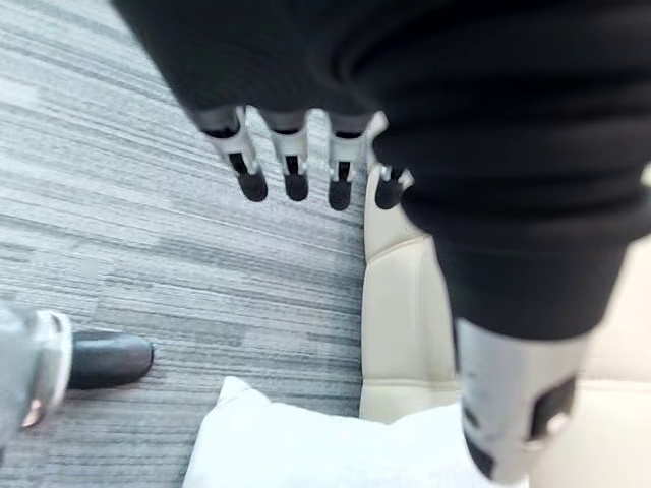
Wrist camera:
Input: How far does the camera sit from the cushion seen at 305,447 in centimetres?
Output: Looks like 28.1cm.
Input: camera to pixel 246,373 distance pls
[centimetres]
Output: Somewhere near 46.3cm.
Input: For this photo, is pixel 282,113 or pixel 10,96 closer to the camera?
Output: It's pixel 282,113.
Input: Is pixel 449,340 nearer to the camera than pixel 269,284, or the other way round?
Output: I'd say pixel 449,340.
Input: What depth would a depth sensor at the camera report for pixel 603,230 in centimetres?
Output: Pixel 603,230 sits about 4.8cm away.
Input: How much distance lies between pixel 282,113 and the cushion seen at 305,447, point to point in centimetres?
Output: 29.5cm
Input: What depth would a depth sensor at the camera report for pixel 157,94 in centimetres?
Output: Maybe 53.2cm.
Input: Not the pixel distance, the real one: how far is pixel 246,373 from pixel 603,230 in centimetres?
Output: 48.6cm or so.
